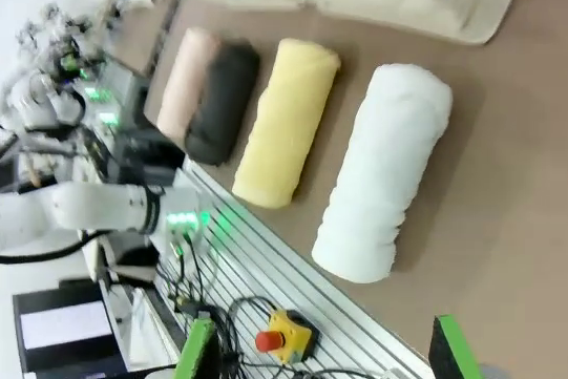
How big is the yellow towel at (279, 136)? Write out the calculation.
Real span ≈ 21.1 cm
Opposite edges: (256, 205), (313, 43)
Span in pixels = √((313 - 256)² + (205 - 43)²) = 172 px
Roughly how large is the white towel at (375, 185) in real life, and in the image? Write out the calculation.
Real span ≈ 20.5 cm
Opposite edges: (341, 276), (421, 69)
Span in pixels = √((421 - 341)² + (276 - 69)²) = 222 px
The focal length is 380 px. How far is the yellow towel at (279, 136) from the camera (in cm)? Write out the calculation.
Distance from the camera = focal length × real span / span in pixels = 380 × 21.1 / 172 = 46.6 cm
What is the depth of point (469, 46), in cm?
34.2
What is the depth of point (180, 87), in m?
0.64
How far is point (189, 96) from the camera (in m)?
0.65
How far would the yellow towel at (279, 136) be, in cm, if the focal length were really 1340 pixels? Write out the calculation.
Distance from the camera = focal length × real span / span in pixels = 1340 × 21.1 / 172 = 164.4 cm
